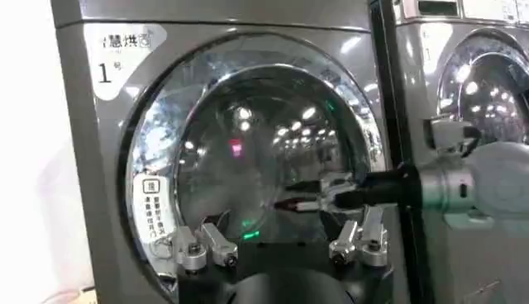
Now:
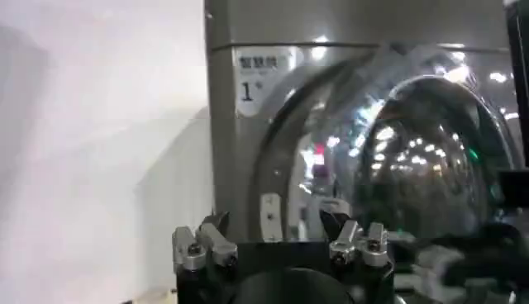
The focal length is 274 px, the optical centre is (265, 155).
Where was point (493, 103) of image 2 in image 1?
[353, 77]
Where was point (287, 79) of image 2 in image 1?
[149, 59]
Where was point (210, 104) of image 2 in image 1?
[65, 87]
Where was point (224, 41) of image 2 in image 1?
[74, 18]
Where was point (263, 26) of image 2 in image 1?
[117, 1]
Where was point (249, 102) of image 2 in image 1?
[107, 84]
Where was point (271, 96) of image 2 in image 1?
[132, 77]
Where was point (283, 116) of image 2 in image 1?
[148, 97]
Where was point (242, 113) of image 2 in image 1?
[100, 97]
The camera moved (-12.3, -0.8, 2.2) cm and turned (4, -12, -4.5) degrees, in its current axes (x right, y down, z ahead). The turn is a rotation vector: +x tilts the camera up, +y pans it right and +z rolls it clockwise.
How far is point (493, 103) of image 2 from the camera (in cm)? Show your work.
In image 1: (353, 77)
Lens distortion: small
With the camera's turn undone = (353, 77) rotated by (-4, 12, 4.5) degrees = (426, 101)
Parallax in x = 426 - 493 = -67 px
Pixels from centre = 426 - 265 = 161 px
Depth = (focal length * move right - pixels from centre * move ahead) / parallax = (274 * (-12.3) - 161 * 2.2) / (-67) = (-3370.2 - 354.2) / (-67) = -3724.4 / (-67) = 55.6 cm
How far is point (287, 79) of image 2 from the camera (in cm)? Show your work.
In image 1: (149, 59)
Lens distortion: small
With the camera's turn undone = (149, 59) rotated by (-4, 12, 4.5) degrees = (220, 79)
Parallax in x = 220 - 287 = -67 px
Pixels from centre = 220 - 265 = -45 px
Depth = (focal length * move right - pixels from centre * move ahead) / parallax = (274 * (-12.3) - (-45) * 2.2) / (-67) = (-3370.2 - (-99)) / (-67) = -3271.2 / (-67) = 48.8 cm
